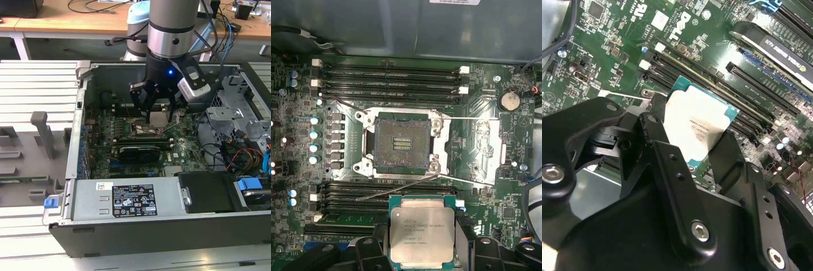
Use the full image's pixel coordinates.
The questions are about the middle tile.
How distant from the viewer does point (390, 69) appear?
0.782 feet

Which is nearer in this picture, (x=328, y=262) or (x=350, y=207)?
(x=328, y=262)

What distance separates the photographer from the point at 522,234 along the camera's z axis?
0.808ft

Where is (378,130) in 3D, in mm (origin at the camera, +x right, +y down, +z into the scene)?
(-30, -6, 239)

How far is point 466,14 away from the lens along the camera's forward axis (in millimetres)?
150

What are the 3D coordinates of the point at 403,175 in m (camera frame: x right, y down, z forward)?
(-0.003, 0.044, 0.242)

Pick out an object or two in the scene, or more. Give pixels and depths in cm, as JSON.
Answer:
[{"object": "cpu", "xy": [420, 231], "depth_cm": 14.4}, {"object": "green motherboard", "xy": [486, 107], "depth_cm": 24.3}, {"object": "socket", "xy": [401, 144], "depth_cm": 24.0}]

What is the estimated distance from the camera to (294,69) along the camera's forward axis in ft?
0.789

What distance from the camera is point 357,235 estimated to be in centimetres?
24.1

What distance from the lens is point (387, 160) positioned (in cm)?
24.0

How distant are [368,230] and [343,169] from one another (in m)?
0.070

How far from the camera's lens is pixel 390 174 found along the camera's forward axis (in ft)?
0.793

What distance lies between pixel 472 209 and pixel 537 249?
151mm

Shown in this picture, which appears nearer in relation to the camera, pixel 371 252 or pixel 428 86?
pixel 371 252

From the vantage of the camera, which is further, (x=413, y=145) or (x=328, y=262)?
(x=413, y=145)

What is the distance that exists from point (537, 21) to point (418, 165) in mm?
162

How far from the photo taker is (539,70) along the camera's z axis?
257mm

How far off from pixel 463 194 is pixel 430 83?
125mm
